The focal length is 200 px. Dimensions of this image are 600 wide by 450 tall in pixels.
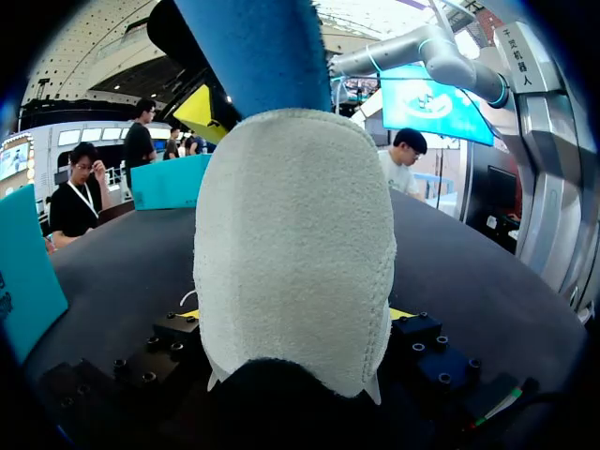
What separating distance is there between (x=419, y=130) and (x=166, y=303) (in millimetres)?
1822

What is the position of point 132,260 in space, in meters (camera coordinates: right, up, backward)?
(-0.235, -0.043, -0.206)

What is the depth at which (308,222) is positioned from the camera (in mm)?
47

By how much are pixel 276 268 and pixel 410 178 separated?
5.143ft

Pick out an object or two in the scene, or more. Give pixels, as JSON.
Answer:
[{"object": "tabletop", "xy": [487, 272]}]

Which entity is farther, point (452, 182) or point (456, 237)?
point (452, 182)

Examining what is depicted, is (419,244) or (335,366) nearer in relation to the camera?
(335,366)

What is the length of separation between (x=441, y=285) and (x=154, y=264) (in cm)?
33.7

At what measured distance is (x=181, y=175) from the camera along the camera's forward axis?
0.443m

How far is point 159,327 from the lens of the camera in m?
0.061

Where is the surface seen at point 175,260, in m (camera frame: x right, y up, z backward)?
(-0.157, -0.039, -0.218)

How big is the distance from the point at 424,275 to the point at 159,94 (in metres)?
7.671

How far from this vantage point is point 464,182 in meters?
1.323

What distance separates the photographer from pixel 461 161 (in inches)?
53.25

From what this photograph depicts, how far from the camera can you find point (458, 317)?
0.385ft

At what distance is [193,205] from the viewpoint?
472 millimetres

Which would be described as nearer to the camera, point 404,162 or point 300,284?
point 300,284

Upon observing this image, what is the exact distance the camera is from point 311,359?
45 mm
